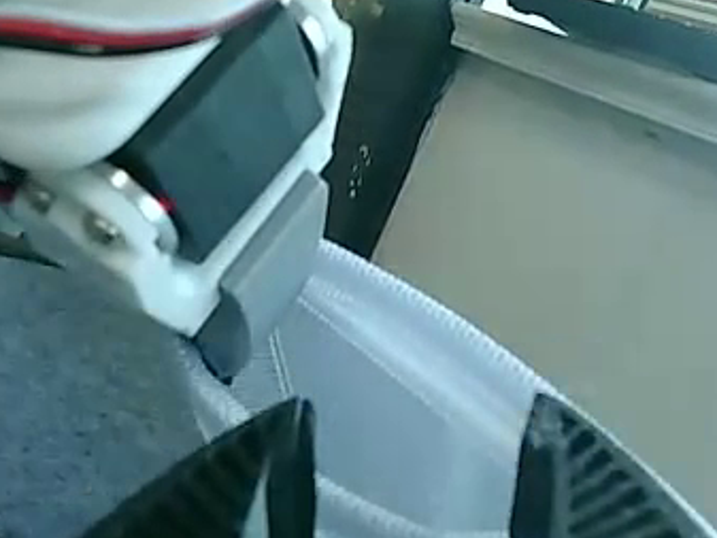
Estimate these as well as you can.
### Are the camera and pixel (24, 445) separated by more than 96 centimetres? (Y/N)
N

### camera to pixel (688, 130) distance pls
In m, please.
Roughly 0.569 metres

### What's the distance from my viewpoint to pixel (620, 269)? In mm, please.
Roughly 621 millimetres

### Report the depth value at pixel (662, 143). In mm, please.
Roughly 600 millimetres

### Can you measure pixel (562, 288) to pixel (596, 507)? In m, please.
Roughly 0.567 metres

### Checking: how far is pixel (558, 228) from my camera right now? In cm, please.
Roughly 66.8 centimetres

